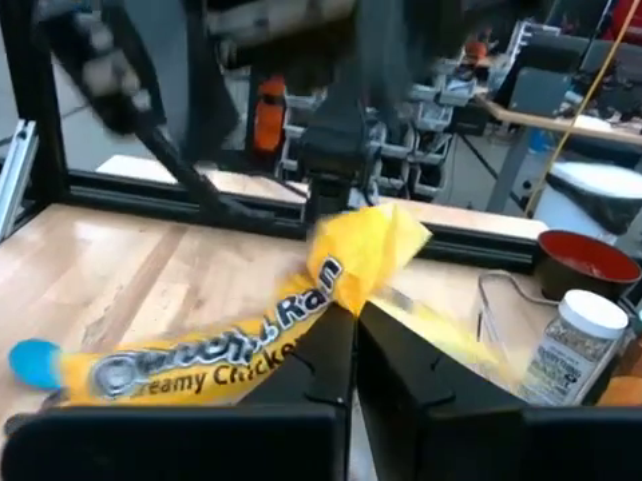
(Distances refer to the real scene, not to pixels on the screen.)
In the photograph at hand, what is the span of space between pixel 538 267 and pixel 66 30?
0.540m

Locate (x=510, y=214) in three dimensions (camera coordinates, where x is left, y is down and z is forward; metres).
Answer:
(-1.078, -0.149, 2.484)

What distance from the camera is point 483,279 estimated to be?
0.560 meters

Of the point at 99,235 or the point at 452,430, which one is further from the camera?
the point at 99,235

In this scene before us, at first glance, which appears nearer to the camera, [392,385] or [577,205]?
[392,385]

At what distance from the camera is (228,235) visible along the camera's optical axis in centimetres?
55.4

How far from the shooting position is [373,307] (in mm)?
98

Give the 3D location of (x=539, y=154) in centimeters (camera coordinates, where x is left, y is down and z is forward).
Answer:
(-118.5, -46.8, 236.5)

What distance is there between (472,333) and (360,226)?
0.402 meters

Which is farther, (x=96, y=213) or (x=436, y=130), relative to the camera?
(x=436, y=130)

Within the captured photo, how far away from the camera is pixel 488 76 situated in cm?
211.7

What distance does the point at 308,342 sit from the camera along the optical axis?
79mm

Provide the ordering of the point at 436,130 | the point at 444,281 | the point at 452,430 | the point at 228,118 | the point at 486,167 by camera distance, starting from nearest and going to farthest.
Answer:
the point at 452,430
the point at 228,118
the point at 444,281
the point at 436,130
the point at 486,167

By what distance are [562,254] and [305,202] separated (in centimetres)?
33.1

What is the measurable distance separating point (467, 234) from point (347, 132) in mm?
241

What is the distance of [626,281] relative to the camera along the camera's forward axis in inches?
18.86

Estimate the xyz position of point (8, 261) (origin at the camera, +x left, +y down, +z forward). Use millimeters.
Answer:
(328, 22, 440)

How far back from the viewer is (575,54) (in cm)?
187.4

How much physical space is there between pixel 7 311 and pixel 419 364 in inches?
17.16

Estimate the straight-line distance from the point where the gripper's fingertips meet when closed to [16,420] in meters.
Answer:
0.309

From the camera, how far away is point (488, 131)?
166.12 inches

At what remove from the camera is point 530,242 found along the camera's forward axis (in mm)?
617

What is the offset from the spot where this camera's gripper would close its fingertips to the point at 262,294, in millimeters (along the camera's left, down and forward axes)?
(70, 39, 354)

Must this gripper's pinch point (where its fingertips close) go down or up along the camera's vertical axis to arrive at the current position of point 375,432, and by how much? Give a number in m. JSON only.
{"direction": "down", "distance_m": 0.018}

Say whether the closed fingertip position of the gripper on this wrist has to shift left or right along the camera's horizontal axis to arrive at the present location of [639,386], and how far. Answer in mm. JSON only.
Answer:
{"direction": "right", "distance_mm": 221}

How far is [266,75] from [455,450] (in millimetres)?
168

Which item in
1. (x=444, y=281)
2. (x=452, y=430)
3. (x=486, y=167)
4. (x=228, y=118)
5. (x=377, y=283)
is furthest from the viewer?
(x=486, y=167)
